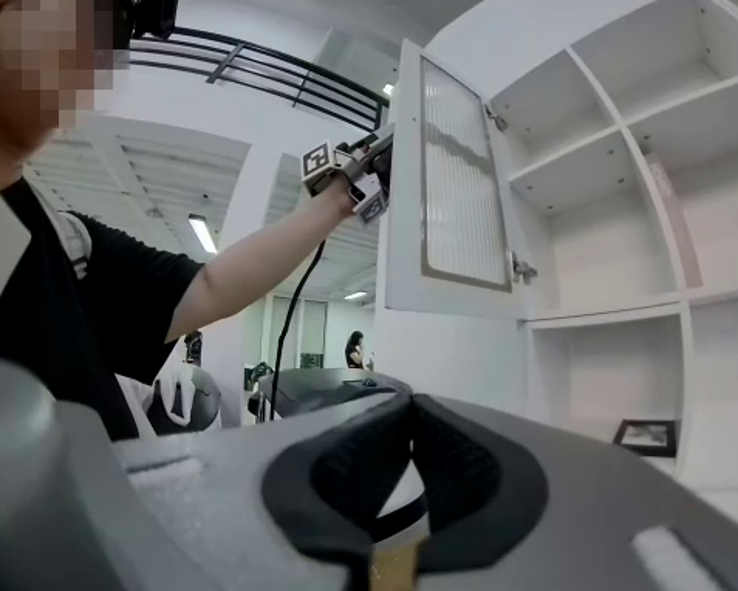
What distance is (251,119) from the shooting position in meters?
1.33

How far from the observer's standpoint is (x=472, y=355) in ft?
2.56

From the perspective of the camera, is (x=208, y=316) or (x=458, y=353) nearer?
(x=208, y=316)

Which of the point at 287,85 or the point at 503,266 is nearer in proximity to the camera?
the point at 503,266

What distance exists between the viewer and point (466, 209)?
0.36 metres

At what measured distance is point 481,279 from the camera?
0.34 m

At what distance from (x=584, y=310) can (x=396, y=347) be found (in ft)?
3.32

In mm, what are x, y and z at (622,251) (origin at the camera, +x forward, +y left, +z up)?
(353, -598, 98)

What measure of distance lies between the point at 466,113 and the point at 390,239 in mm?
423

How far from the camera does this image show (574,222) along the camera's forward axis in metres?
0.47

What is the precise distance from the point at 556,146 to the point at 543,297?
1.700ft

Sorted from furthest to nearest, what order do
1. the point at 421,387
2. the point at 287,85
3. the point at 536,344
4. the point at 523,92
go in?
the point at 287,85
the point at 421,387
the point at 523,92
the point at 536,344

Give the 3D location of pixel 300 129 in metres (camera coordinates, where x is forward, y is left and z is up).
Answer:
(1.488, 0.543, 1.200)

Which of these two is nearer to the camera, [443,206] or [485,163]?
[443,206]

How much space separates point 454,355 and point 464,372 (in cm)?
8.2

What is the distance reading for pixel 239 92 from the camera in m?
1.28

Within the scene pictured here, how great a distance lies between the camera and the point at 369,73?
2702 mm

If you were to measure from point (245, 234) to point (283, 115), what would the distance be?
3.177 ft

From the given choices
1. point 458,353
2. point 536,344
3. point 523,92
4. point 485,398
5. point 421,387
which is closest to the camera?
point 536,344

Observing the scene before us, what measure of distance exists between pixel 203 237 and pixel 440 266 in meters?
3.37

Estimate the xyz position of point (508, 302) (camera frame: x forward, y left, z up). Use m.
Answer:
(0.369, -0.246, -0.015)

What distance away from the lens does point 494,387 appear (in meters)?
0.68

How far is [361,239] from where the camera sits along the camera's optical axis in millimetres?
3177
